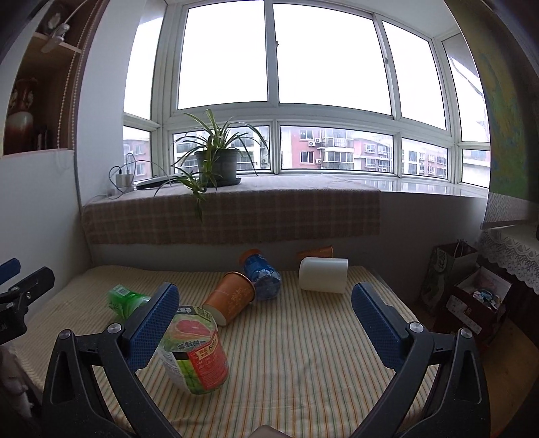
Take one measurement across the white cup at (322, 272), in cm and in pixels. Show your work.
Physical size ≈ 7.0 cm
Edges: (321, 292), (324, 257)
Apparent size = √((324 − 321)² + (292 − 257)²) = 35 px
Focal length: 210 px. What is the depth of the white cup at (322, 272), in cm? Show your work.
Distance from the camera = focal length × physical size ÷ apparent size = 210 × 7.0 ÷ 35 = 42.0 cm
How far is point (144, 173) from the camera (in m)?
1.030
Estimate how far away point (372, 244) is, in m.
0.543
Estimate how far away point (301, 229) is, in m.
0.526
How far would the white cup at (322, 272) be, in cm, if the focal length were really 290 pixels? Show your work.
Distance from the camera = focal length × physical size ÷ apparent size = 290 × 7.0 ÷ 35 = 58.0 cm
